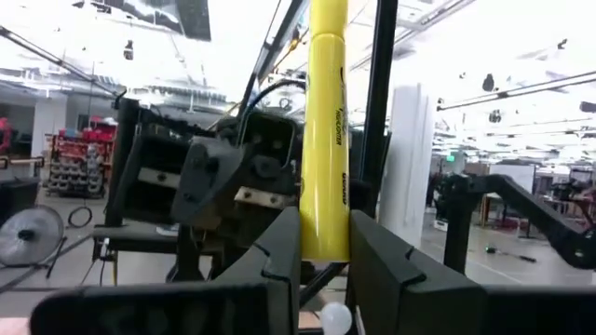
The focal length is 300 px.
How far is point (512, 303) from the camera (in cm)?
3.7
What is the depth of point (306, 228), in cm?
10.2
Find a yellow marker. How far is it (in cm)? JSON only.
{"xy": [326, 178], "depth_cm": 10.6}
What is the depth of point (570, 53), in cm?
353.8
